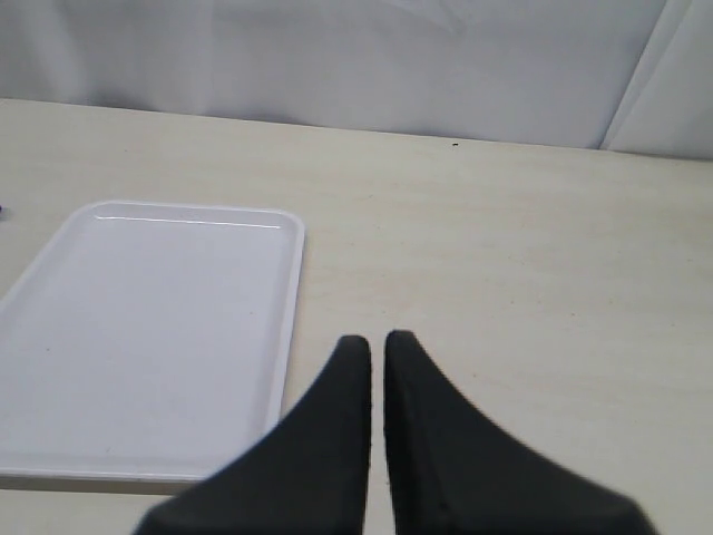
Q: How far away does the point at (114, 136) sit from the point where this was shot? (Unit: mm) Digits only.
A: 626
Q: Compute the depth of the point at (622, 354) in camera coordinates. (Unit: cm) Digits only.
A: 38.8
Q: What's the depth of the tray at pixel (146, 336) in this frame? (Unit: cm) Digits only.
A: 37.4
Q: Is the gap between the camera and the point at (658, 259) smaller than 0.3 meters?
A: no
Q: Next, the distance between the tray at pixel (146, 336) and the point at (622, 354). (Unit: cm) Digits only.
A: 32.9
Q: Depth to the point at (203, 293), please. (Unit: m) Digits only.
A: 0.413
